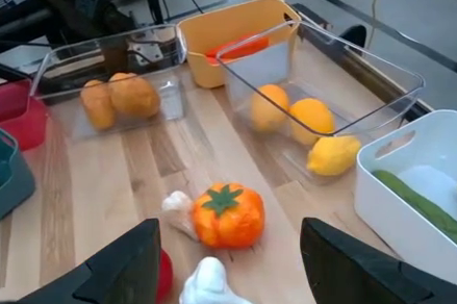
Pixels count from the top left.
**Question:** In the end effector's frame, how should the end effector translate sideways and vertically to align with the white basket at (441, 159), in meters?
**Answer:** right 0.280, down 0.065

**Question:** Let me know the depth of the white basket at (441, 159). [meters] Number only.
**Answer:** 0.403

